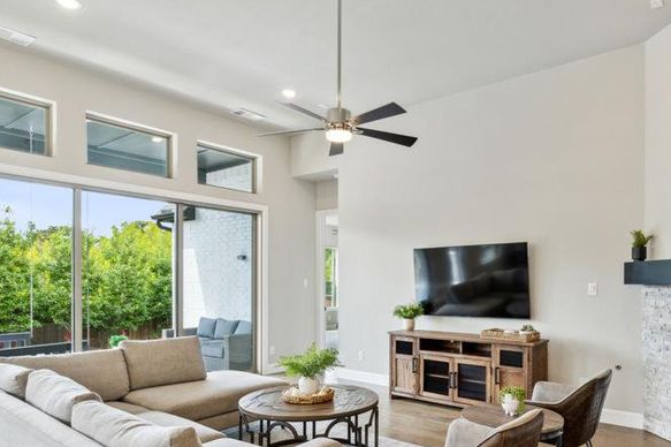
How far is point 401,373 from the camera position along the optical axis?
18.2 ft

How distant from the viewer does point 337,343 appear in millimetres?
7387

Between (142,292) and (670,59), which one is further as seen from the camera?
(142,292)

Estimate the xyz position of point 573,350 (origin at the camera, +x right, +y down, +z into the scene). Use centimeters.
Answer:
(243, 129, 459)

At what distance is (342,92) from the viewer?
584 cm

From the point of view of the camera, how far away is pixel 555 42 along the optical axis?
4.50 m

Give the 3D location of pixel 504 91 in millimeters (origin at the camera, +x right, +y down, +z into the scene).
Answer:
(1919, -1465, 5429)

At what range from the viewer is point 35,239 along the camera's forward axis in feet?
17.2

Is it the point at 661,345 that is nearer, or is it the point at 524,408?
the point at 524,408

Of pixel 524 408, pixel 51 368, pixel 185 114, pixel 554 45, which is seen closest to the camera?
pixel 524 408

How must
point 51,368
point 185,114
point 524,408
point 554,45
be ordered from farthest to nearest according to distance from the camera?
point 185,114
point 554,45
point 51,368
point 524,408

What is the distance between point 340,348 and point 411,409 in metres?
1.98

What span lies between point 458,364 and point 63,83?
5.09 m

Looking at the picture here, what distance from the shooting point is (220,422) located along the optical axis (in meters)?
4.07

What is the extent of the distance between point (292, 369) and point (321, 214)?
467 centimetres

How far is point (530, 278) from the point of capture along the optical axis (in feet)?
16.4

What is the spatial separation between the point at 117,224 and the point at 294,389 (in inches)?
135

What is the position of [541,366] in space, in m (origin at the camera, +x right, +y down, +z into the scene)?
(2.10, 1.46, 4.62)

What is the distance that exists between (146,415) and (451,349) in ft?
10.3

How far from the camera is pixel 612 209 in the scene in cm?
450

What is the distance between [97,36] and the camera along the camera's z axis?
484 centimetres

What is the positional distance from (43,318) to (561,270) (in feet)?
17.5

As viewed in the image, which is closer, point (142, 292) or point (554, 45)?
point (554, 45)
